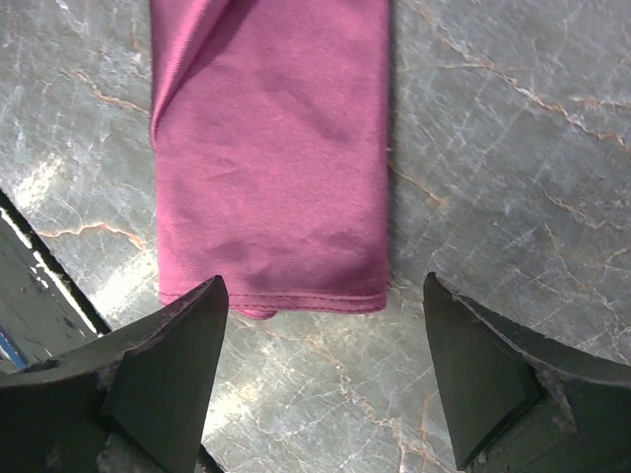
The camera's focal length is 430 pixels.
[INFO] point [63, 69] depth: 7.9 in
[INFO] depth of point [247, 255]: 6.8 in
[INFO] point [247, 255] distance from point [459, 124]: 3.8 in
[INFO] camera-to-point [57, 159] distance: 8.4 in
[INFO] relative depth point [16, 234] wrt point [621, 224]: 3.3 in
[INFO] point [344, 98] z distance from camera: 6.2 in
